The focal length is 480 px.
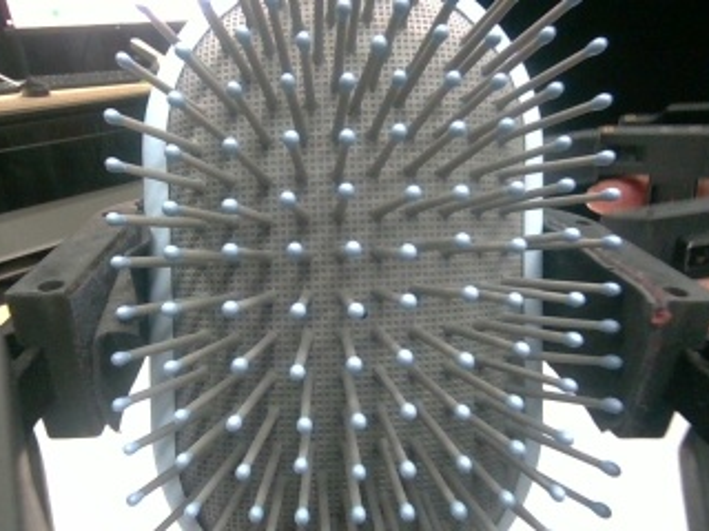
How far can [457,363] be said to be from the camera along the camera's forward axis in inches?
3.47

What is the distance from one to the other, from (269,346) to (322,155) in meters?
0.036

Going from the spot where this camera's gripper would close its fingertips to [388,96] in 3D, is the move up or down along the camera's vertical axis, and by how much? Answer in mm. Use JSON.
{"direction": "up", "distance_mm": 23}

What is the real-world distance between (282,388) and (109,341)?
0.101 feet

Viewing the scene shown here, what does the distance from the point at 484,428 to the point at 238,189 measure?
6.3cm

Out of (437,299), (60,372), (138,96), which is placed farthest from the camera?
(138,96)

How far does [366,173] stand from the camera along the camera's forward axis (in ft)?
0.288

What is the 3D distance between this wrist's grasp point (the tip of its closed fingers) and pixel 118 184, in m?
1.898

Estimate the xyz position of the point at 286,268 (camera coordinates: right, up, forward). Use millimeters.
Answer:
(-12, -1, 87)

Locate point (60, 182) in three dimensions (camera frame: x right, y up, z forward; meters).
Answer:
(-1.043, 0.296, 1.627)

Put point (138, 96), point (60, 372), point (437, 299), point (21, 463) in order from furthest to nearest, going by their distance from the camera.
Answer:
point (138, 96)
point (437, 299)
point (60, 372)
point (21, 463)

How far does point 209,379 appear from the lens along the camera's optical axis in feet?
0.280

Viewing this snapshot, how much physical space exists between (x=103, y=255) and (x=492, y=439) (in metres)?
0.075

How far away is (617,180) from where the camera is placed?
239mm

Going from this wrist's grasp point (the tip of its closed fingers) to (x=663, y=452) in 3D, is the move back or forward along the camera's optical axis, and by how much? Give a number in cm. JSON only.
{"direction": "forward", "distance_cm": 16.2}

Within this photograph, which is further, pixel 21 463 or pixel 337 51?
pixel 337 51

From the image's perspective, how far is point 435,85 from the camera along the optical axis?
92mm

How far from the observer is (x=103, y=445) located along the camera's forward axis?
0.261m

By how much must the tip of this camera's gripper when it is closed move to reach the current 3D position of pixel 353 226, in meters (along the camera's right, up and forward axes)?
(0.003, 0.003, -0.020)

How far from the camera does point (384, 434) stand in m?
0.093

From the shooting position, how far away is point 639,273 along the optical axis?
84mm

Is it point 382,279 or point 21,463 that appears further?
point 382,279

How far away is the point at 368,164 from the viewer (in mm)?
88

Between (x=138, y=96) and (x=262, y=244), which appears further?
(x=138, y=96)

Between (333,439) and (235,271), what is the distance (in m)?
0.036

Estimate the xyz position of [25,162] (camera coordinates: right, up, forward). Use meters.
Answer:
(-1.102, 0.346, 1.522)

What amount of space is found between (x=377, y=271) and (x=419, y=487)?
0.136 feet
